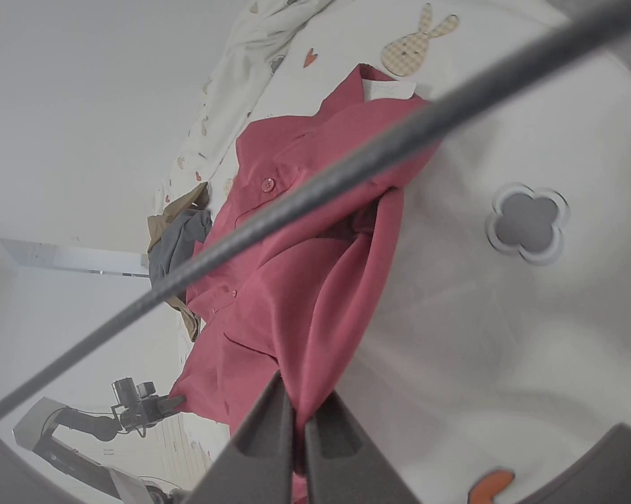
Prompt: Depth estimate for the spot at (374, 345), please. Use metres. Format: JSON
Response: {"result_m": 0.167}

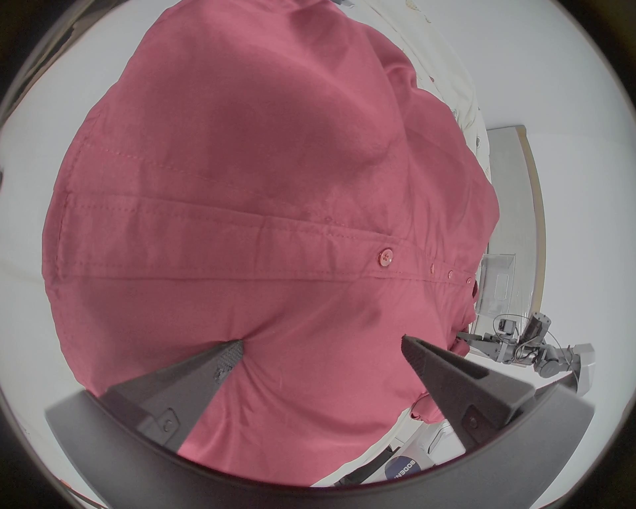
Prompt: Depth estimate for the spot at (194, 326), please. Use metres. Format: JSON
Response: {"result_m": 0.060}

